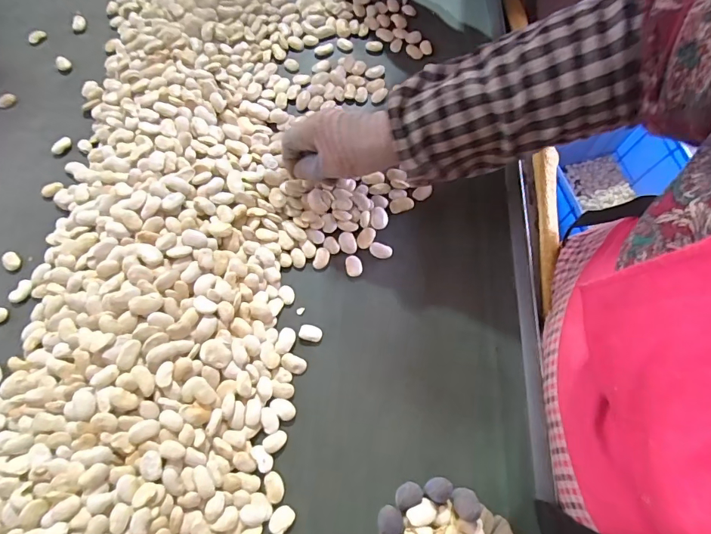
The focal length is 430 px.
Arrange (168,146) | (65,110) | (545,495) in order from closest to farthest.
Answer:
(545,495) < (168,146) < (65,110)

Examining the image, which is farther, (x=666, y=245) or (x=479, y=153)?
(x=479, y=153)

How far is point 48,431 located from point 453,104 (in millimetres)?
459

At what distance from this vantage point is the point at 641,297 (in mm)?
228

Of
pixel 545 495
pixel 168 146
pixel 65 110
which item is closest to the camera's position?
pixel 545 495

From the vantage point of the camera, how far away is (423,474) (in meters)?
0.41

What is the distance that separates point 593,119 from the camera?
34.2 cm

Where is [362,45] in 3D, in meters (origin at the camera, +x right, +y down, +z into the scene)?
(0.009, -0.301, 0.589)

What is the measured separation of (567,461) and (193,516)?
31.6cm

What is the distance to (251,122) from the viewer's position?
21.04 inches

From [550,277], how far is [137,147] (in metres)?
0.47

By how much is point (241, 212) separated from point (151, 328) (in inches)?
5.86

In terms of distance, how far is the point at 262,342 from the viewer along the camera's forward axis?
1.413ft

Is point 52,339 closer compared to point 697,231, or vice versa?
point 697,231

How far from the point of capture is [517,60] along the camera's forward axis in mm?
342

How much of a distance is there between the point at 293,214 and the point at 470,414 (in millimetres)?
279

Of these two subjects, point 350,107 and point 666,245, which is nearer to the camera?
point 666,245

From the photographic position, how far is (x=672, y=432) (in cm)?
19.8

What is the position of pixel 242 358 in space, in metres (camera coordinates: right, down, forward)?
(-0.109, 0.088, 0.418)

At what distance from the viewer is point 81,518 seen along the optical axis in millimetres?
355

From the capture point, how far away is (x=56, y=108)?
553 millimetres

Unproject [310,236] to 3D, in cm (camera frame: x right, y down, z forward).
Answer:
(-5.0, -3.4, 48.0)

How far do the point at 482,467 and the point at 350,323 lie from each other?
0.18 m
